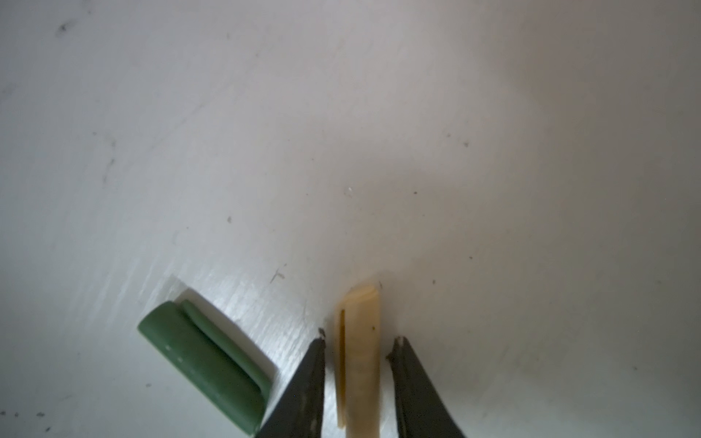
> If the beige cap at column 362, row 322 and the green cap at column 205, row 364 swapped places, which one would move leftward in the picture, the beige cap at column 362, row 322 or the green cap at column 205, row 364?
The beige cap
> Trimming a strip off just one side edge, which side, left or right, would you crop to cut out the beige cap at column 362, row 322 but keep the green cap at column 205, row 364?
Right
